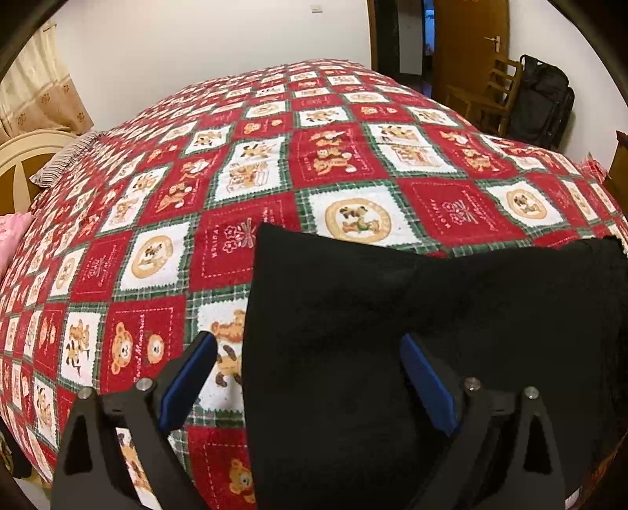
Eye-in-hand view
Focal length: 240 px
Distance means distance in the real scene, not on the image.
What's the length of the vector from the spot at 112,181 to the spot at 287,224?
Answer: 0.423m
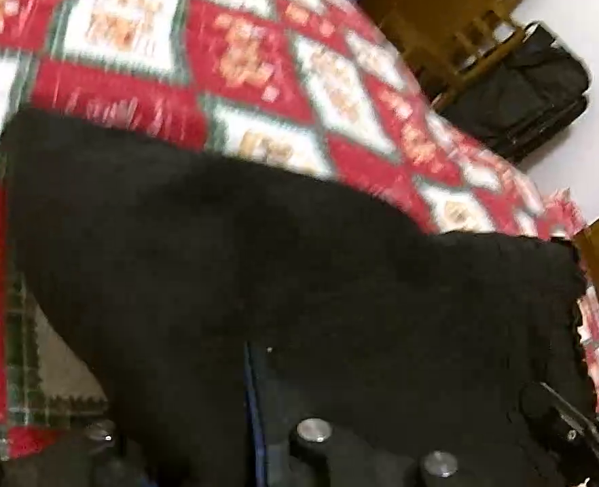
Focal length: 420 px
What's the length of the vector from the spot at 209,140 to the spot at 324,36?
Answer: 0.275m
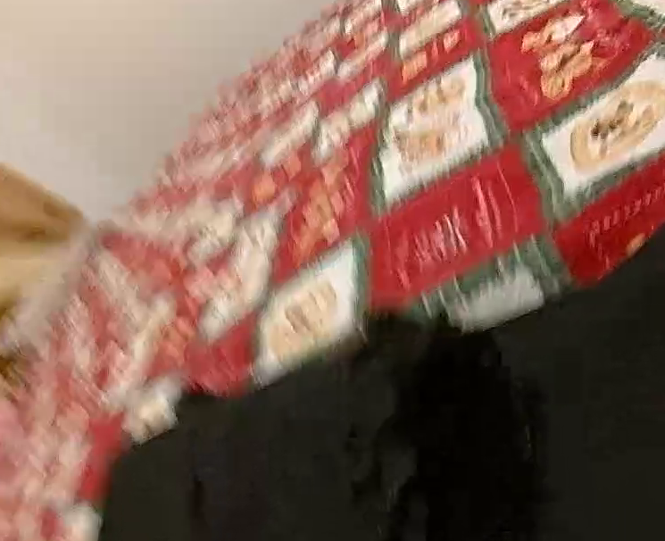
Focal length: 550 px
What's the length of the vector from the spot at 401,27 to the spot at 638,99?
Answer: 0.448m
